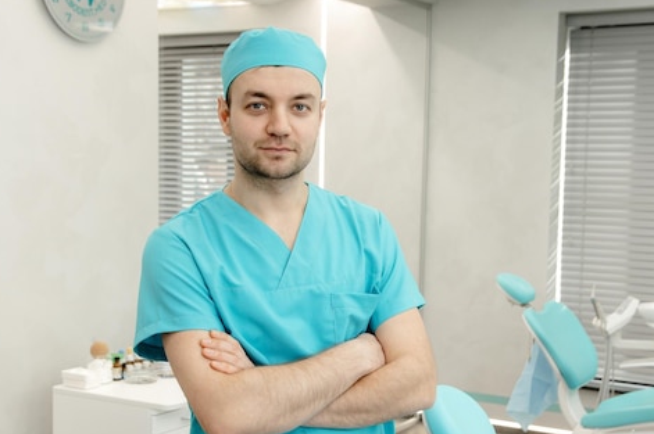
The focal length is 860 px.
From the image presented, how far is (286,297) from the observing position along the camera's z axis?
1.49m

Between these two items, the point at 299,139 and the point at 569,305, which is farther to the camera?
the point at 569,305

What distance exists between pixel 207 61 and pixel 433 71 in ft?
5.11

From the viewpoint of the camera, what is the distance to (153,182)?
3514 mm

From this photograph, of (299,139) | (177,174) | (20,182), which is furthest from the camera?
(177,174)

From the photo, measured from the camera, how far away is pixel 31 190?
299 cm

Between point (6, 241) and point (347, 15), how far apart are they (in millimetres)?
2951

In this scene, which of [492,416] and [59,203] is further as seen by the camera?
[492,416]

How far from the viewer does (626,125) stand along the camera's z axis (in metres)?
4.93

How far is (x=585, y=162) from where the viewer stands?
16.6 feet

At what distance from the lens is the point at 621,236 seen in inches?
195

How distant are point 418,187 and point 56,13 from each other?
108 inches

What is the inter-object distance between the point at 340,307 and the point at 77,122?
1.95 m

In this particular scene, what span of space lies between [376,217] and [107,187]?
6.21 ft

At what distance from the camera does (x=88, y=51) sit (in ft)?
10.5

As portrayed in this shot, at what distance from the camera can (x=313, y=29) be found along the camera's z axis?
5.27 m

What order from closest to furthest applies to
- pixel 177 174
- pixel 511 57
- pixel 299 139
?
1. pixel 299 139
2. pixel 511 57
3. pixel 177 174

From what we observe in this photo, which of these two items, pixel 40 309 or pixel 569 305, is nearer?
pixel 40 309

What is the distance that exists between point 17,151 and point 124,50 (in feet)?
2.11

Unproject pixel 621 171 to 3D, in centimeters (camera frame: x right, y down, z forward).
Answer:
(171, -27, 495)

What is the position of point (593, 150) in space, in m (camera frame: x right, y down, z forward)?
(1.57, -0.39, 5.03)

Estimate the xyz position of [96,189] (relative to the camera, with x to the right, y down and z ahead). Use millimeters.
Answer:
(-854, -102, 3252)

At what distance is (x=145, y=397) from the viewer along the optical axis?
287 cm
